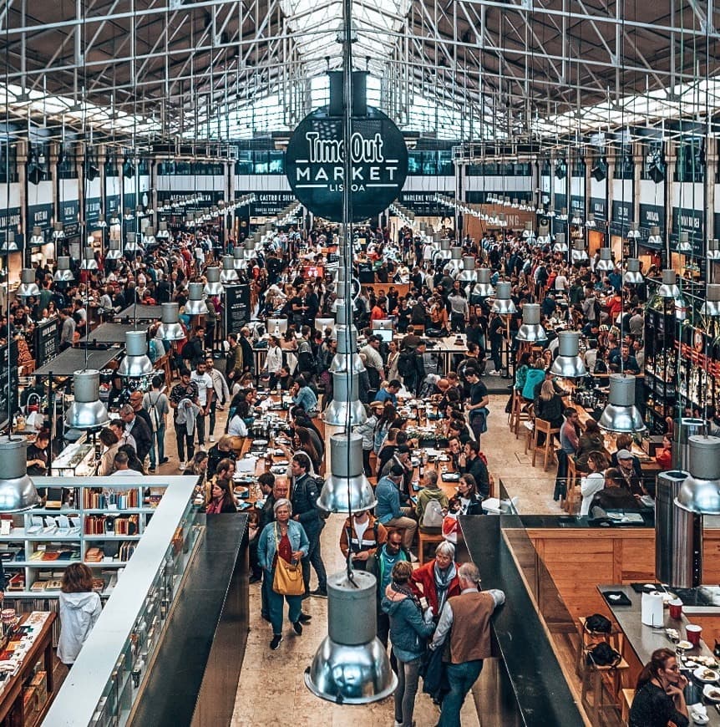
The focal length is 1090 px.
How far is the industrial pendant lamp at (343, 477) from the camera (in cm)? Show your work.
Endpoints: (346, 433), (346, 514)
Physical span ≈ 36.8 cm
Span in pixels = 514 - 433 = 81 px
Distance from the camera = focal length × physical span / span in pixels = 1090 × 36.8 / 81 = 495.2 cm
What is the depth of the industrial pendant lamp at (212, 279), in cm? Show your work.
Endpoints: (214, 266), (214, 296)
Physical span ≈ 39.7 cm
Span in pixels = 296 - 266 = 30 px
Distance from the camera = focal length × physical span / span in pixels = 1090 × 39.7 / 30 = 1442.4 cm
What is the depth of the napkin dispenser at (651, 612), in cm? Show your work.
Endpoints: (653, 590), (653, 628)
Physical span ≈ 22.9 cm
Span in pixels = 628 - 590 = 38 px
Distance from the camera = focal length × physical span / span in pixels = 1090 × 22.9 / 38 = 656.9 cm
